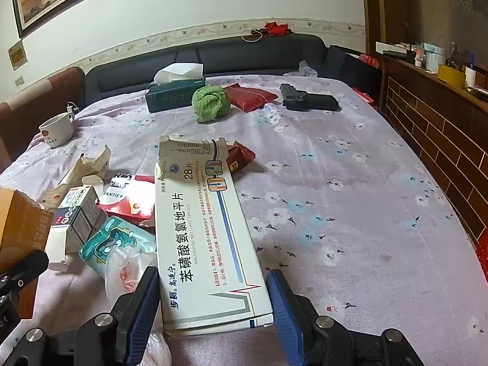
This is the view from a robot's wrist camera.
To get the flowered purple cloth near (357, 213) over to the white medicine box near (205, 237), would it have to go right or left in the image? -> left
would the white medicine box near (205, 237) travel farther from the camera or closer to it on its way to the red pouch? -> farther
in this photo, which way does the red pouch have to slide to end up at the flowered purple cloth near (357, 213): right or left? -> right
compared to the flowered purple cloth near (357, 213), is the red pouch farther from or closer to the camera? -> farther
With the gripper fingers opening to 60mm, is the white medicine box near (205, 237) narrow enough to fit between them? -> yes
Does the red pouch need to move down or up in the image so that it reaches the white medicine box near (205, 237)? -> down
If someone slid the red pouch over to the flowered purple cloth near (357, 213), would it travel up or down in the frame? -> down
